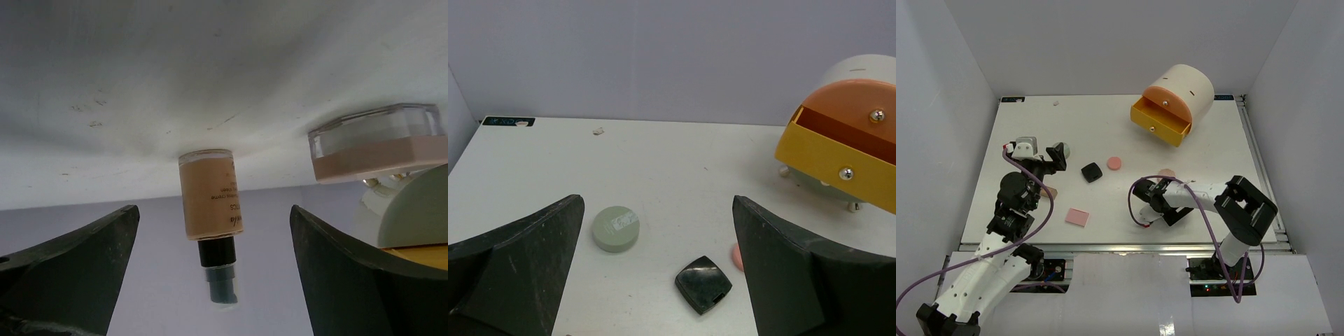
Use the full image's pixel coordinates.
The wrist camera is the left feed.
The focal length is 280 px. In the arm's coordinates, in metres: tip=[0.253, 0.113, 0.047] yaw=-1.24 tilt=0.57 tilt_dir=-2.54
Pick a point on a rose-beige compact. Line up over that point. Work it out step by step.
Rose-beige compact: at (376, 144)
Where the gripper would land: (202, 136)
Offset right in the image ≈ 0.081 m
Offset up in the image ≈ 0.026 m, after correcting for the viewing angle (in raw pixels, the point is below the landing spot)
Image right, in the arm's axes = (cos(yaw), sin(yaw)) = (cos(-1.24), sin(-1.24)) = (0.325, -0.946)
Image up, in the arm's axes = (-sin(yaw), cos(yaw)) = (0.946, 0.325)
Move = offset right × image right + offset up × image up = 0.081 × (0.325, -0.946) + 0.026 × (0.946, 0.325) = (0.051, -0.068) m
Target = tip + move = (0.253, 0.113) + (0.051, -0.068) = (0.304, 0.045) m
Distance to move = √(0.051² + (-0.068)²) = 0.085 m
Already lined up (within 0.02 m)? 0.085 ≥ 0.02, so no
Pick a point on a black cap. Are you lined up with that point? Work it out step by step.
Black cap: at (218, 252)
Where the gripper would land: (202, 136)
Offset right in the image ≈ -0.002 m
Offset up in the image ≈ -0.022 m
Image right, in the arm's axes = (cos(yaw), sin(yaw)) = (cos(-1.24), sin(-1.24)) = (0.325, -0.946)
Image up, in the arm's axes = (-sin(yaw), cos(yaw)) = (0.946, 0.325)
Move = offset right × image right + offset up × image up = -0.002 × (0.325, -0.946) + (-0.022) × (0.946, 0.325) = (-0.021, -0.005) m
Target = tip + move = (0.253, 0.113) + (-0.021, -0.005) = (0.232, 0.108) m
Distance to move = √((-0.021)² + (-0.005)²) = 0.022 m
Lined up (within 0.02 m)? 0.022 ≥ 0.02, so no
